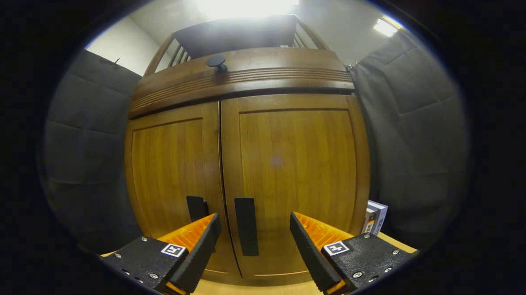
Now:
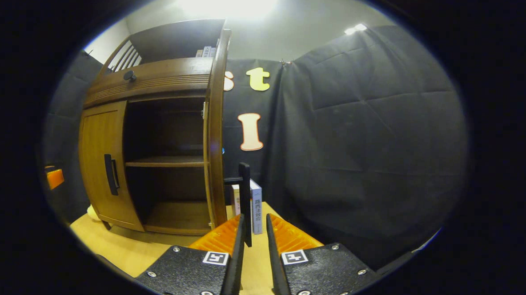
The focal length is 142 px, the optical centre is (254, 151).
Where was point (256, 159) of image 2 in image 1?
hidden
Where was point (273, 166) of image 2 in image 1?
hidden
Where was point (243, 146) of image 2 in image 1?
hidden
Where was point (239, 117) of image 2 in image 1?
hidden
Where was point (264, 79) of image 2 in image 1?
hidden
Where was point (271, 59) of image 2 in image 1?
hidden
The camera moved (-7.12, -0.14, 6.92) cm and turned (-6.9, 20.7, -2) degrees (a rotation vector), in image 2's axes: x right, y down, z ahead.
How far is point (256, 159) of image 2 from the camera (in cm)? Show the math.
In image 1: hidden, so can't triangulate
Estimated depth ≈ 122.2 cm
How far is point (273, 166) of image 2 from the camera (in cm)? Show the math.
In image 1: hidden, so can't triangulate
Estimated depth ≈ 121.0 cm
